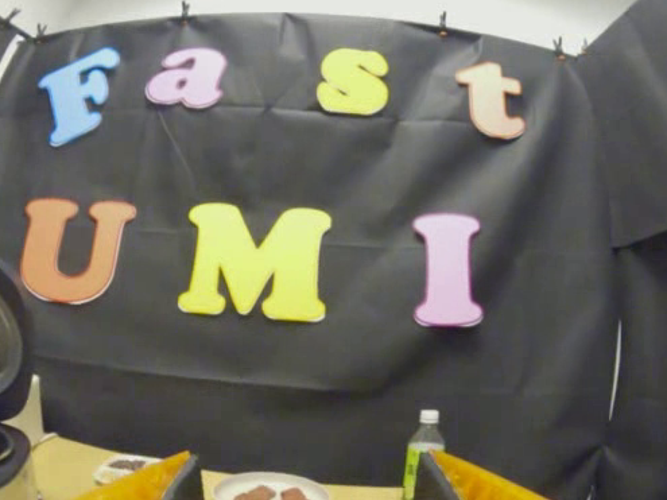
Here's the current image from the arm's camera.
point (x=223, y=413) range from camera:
93 cm
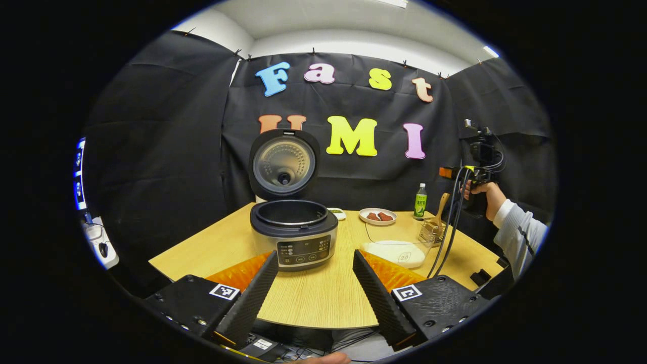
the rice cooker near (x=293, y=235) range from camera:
33 cm
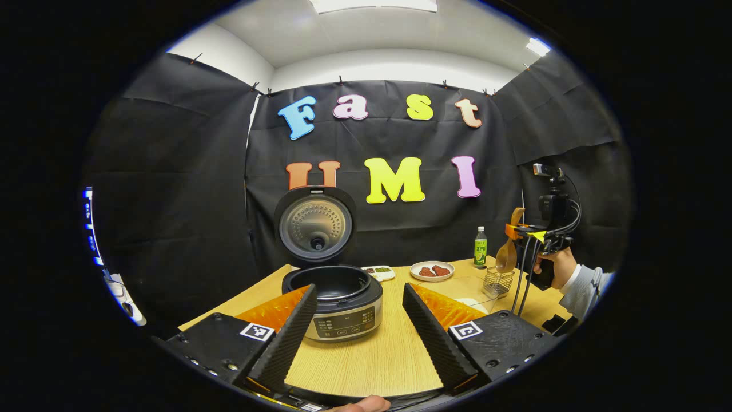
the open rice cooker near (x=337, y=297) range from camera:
31 cm
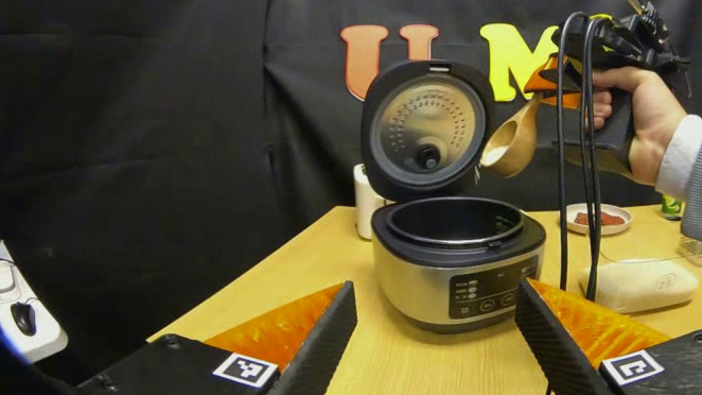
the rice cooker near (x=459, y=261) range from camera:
37 cm
